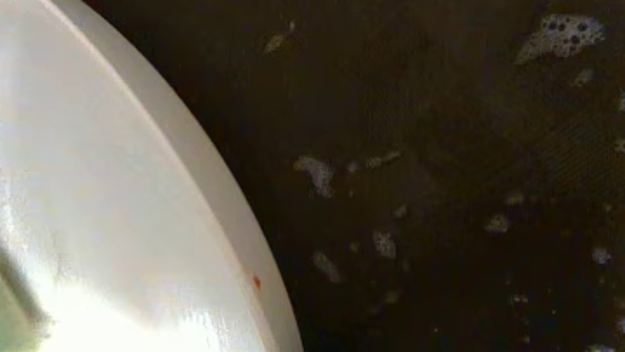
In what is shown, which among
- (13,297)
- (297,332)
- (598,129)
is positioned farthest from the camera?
(13,297)

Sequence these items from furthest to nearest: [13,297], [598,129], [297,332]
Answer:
[13,297] > [297,332] > [598,129]

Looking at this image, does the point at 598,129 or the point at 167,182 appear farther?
the point at 167,182

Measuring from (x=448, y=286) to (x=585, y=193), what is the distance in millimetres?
23

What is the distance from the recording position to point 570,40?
66 mm

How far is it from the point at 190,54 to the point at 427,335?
5.8 centimetres

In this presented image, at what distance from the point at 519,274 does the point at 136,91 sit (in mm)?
65

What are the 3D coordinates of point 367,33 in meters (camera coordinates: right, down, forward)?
(0.007, -0.020, 0.077)

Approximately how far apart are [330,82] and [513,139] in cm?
2.6

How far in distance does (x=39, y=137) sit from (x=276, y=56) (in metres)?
0.060

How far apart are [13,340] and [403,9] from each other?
0.382 feet

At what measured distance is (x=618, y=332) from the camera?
7.2 cm

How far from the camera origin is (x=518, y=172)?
0.073 metres

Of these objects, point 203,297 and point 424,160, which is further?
point 203,297

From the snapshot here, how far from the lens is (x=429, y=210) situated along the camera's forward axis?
7.9 cm

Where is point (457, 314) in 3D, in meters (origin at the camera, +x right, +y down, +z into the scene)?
(0.021, 0.020, 0.081)

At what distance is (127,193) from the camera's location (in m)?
0.106

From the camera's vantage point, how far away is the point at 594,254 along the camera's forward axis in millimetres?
71

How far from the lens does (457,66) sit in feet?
0.239

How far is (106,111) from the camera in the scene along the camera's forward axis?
10.3 cm

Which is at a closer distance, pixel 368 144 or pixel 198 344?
pixel 368 144

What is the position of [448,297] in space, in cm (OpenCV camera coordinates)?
(2.0, 1.7, 8.1)

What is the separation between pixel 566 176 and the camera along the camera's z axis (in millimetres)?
70
